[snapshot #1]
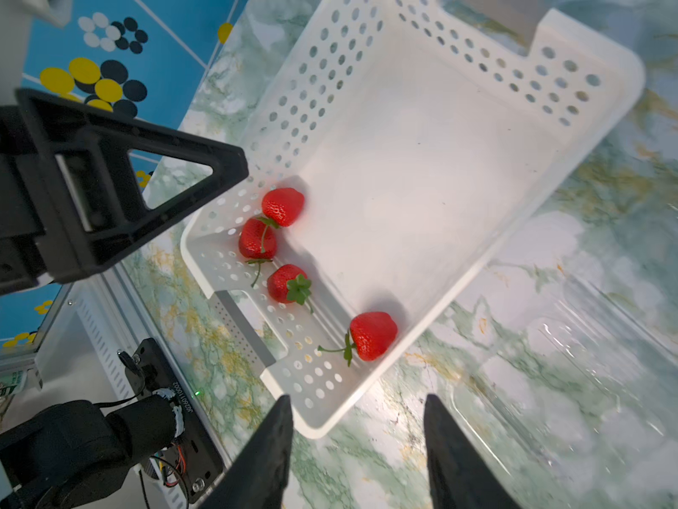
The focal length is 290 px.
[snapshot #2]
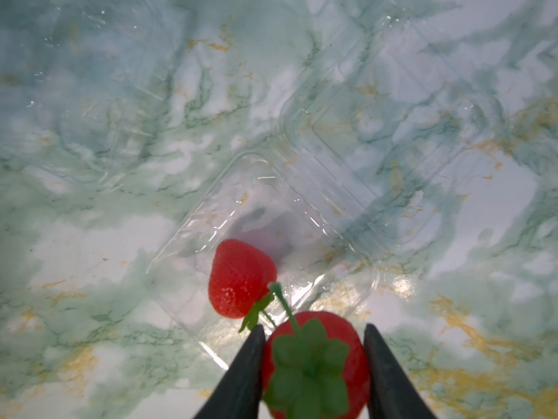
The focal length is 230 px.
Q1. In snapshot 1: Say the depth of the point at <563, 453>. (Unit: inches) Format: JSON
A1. {"value_in": 9}

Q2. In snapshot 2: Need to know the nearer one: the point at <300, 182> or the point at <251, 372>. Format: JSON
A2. {"value": "point at <251, 372>"}

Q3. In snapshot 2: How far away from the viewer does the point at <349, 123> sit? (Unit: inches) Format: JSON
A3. {"value_in": 6}

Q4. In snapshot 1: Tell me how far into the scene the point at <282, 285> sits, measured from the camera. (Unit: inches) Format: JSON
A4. {"value_in": 12}

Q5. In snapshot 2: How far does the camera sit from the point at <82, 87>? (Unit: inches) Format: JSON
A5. {"value_in": 7}

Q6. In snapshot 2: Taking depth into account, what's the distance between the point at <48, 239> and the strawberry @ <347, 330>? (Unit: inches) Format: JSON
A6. {"value_in": 8}

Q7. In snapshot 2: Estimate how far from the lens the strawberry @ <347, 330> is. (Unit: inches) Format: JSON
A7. {"value_in": 3}

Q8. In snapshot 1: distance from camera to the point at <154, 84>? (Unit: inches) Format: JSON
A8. {"value_in": 16}

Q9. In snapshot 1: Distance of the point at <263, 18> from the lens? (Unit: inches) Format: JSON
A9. {"value_in": 14}

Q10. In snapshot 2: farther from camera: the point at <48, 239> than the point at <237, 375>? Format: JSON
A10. {"value": true}

